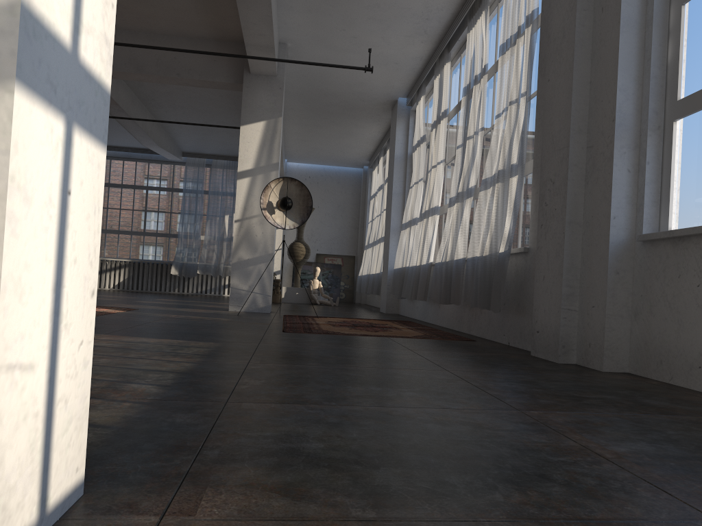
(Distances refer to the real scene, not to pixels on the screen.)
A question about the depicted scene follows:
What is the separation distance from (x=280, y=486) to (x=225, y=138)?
14792mm

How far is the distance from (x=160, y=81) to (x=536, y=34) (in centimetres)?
605

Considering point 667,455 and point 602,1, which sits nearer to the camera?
point 667,455

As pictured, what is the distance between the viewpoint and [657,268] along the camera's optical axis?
359 cm

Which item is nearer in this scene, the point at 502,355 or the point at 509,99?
the point at 502,355

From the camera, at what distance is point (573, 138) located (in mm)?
4192

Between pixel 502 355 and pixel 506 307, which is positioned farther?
pixel 506 307

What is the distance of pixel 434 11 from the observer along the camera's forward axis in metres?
7.65

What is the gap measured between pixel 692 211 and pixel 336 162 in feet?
47.2

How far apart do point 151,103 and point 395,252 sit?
5.96 metres

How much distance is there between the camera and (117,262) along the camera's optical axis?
16.7 metres

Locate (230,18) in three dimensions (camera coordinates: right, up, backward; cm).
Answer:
(-197, 348, -817)

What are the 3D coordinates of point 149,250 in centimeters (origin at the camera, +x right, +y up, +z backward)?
(-642, 73, -1715)

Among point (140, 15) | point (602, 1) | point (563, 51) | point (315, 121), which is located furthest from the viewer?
point (315, 121)

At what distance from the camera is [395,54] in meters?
9.09

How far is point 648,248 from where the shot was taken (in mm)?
3690

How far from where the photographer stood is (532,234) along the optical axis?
508 cm

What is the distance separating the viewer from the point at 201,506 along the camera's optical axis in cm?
117

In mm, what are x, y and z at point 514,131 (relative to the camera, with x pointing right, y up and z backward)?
(1258, 1322, -5552)

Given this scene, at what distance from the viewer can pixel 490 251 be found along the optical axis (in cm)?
551

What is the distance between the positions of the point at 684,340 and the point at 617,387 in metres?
0.52

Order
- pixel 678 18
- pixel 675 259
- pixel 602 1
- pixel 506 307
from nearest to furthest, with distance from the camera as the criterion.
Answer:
pixel 675 259 → pixel 678 18 → pixel 602 1 → pixel 506 307

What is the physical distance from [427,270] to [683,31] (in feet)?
15.9
